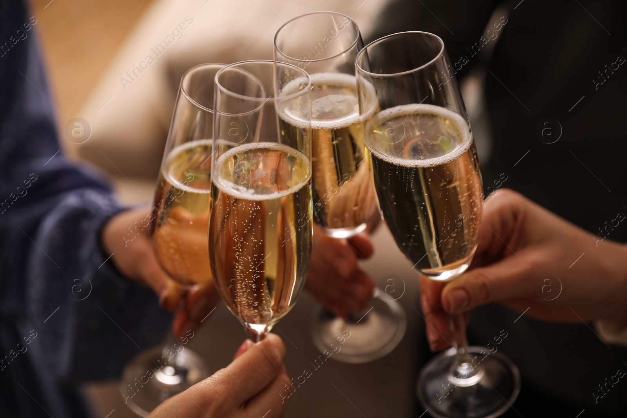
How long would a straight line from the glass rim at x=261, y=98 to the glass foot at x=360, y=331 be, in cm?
Around 27.7 cm
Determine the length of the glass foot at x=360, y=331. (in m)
Around 0.070 m
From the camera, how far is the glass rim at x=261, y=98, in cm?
Around 40.9 cm
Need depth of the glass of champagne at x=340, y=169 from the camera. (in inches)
Around 19.1 in
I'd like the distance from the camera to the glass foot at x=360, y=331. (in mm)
Around 640 mm
